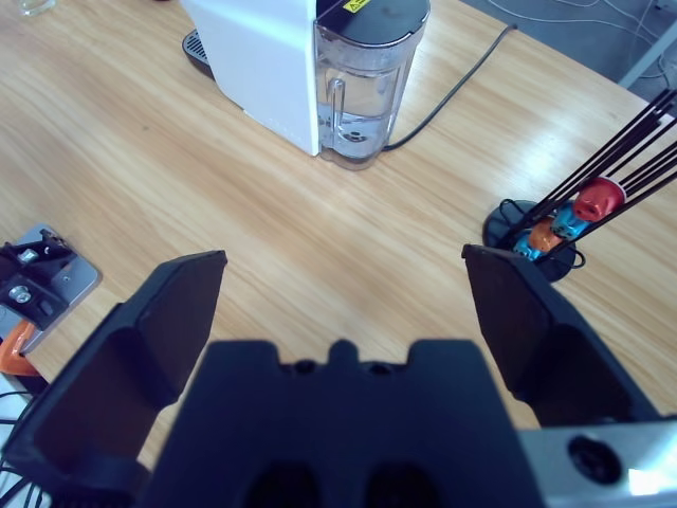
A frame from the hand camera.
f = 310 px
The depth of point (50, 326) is 32.0 cm.
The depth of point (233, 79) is 39.2 cm.
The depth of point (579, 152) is 43.8 cm.
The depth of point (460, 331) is 34.6 cm.
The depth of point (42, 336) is 31.7 cm.
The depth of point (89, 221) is 36.8 cm.
